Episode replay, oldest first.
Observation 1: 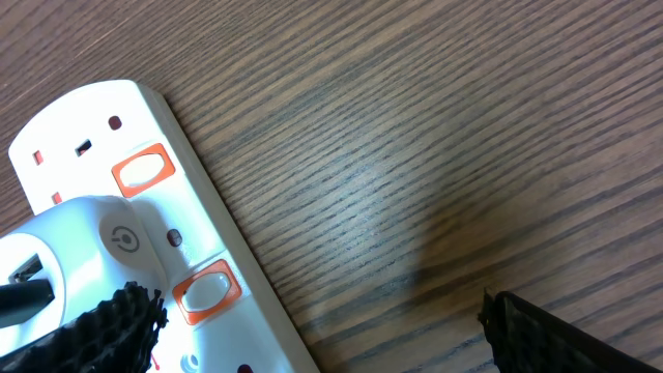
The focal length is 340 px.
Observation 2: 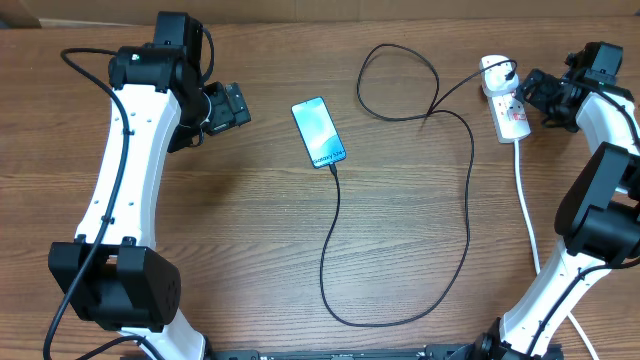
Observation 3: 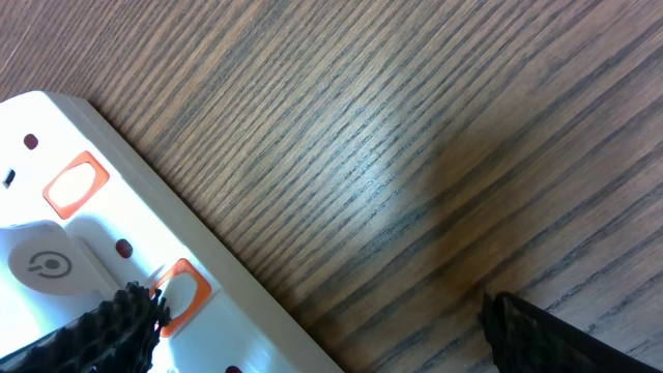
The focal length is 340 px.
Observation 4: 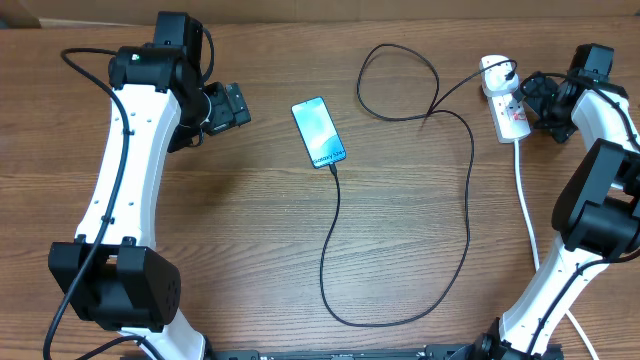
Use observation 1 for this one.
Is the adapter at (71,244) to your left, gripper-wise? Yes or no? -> yes
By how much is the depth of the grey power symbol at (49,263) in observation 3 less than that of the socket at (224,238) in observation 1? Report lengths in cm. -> 4.0
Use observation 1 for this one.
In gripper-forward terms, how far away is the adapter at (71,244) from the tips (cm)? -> 0.7
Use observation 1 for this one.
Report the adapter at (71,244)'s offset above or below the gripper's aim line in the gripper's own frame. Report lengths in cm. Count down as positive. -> -1.7
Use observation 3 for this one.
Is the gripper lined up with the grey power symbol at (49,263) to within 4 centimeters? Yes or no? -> no
